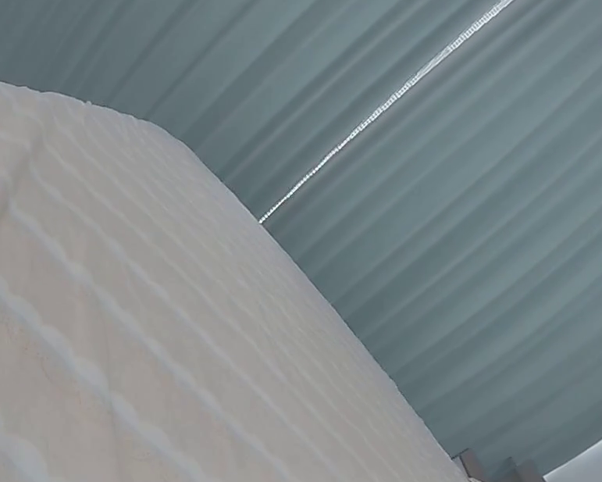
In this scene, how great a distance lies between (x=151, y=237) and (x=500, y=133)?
4.647 feet

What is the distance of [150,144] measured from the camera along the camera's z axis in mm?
791

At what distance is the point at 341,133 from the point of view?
151.9cm

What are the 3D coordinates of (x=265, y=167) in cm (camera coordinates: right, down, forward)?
(-12.6, -27.2, 154.2)

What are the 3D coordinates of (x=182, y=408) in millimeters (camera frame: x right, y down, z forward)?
(-81, 115, 258)

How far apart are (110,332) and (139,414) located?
0.219ft

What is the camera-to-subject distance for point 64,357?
0.200 m

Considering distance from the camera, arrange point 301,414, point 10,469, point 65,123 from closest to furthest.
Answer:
point 10,469 < point 301,414 < point 65,123

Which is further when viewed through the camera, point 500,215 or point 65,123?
point 500,215

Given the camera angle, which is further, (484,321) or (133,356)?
(484,321)

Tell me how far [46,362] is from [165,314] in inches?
5.94

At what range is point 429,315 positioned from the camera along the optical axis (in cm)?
157.8

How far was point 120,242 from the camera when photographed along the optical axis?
369mm

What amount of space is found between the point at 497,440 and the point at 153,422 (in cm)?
189.9

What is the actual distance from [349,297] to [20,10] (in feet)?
6.252

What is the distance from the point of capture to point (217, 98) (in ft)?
5.011

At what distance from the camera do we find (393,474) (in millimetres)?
564

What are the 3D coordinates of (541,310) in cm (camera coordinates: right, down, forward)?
(96.3, 21.9, 155.7)

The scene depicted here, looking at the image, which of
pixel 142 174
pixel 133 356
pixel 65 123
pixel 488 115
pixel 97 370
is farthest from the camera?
pixel 488 115

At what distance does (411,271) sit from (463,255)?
20.3cm

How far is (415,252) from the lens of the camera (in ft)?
5.085

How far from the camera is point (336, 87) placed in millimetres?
1502

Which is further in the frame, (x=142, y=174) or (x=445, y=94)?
(x=445, y=94)
